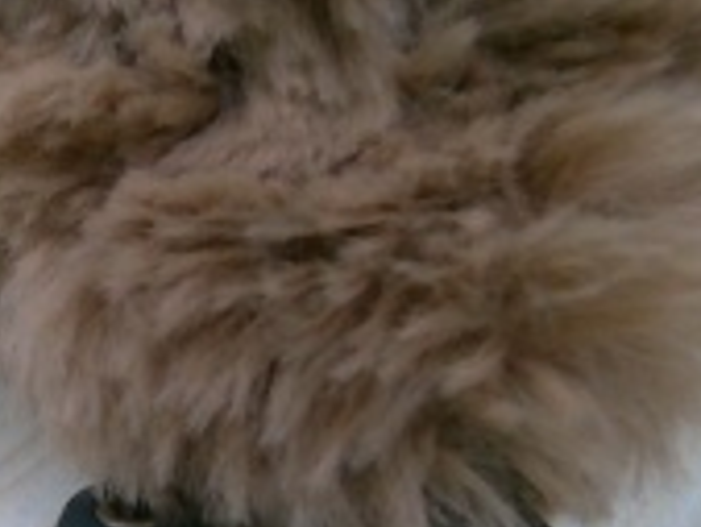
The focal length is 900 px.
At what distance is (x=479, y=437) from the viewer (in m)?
0.063

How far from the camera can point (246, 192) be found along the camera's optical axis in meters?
0.057

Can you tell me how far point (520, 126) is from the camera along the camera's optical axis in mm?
59

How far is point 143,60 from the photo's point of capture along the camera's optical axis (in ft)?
0.182

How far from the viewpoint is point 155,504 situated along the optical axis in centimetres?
6.8

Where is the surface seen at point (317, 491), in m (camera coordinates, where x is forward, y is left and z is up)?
(0.061, 0.002, -0.015)

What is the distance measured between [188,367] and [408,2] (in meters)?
0.026

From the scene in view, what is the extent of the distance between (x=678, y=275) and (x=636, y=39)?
1.5cm

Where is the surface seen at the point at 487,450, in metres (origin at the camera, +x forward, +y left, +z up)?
(0.064, -0.009, -0.013)

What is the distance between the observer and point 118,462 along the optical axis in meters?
0.062

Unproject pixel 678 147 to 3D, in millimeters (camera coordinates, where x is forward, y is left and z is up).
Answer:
(60, -19, 7)

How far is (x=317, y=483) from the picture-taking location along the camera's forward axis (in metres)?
0.061

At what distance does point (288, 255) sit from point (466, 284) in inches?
0.44

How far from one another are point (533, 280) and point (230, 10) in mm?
26

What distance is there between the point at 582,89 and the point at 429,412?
2.2 cm

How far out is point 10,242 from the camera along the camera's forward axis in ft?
0.190

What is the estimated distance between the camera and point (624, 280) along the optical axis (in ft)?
0.198
